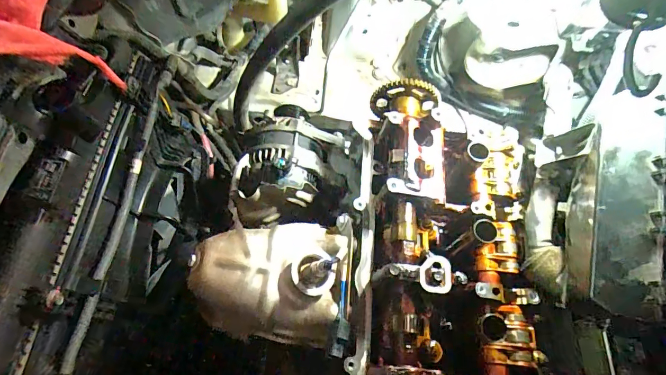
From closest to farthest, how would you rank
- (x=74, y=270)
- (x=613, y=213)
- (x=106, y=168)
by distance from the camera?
(x=613, y=213) → (x=74, y=270) → (x=106, y=168)

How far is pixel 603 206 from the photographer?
13.11 inches

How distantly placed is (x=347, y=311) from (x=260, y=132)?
28.1cm

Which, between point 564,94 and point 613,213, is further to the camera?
point 564,94

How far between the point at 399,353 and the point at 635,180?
26.8 centimetres

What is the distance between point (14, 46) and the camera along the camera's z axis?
31.8 cm

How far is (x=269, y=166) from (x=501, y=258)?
1.018 feet

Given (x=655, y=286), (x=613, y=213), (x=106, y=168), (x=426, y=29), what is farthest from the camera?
(x=426, y=29)

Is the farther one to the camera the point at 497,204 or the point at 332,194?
the point at 332,194

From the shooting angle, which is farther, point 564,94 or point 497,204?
point 564,94

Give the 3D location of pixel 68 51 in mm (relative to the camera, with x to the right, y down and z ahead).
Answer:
(-232, -119, 338)

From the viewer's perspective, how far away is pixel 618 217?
0.326 meters

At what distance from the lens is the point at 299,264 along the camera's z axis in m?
0.420

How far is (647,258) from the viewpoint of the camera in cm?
30.6

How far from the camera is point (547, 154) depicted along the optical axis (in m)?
0.424

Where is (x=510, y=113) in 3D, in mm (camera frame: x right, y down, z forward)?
(305, -127, 665)

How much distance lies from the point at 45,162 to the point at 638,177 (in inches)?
21.06

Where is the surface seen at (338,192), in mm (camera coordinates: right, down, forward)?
(7, 7, 562)

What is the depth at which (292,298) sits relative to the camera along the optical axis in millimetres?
414

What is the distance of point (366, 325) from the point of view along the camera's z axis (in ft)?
1.334

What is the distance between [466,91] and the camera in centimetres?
67.4

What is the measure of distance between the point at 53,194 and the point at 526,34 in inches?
23.59

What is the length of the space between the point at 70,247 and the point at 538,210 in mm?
483
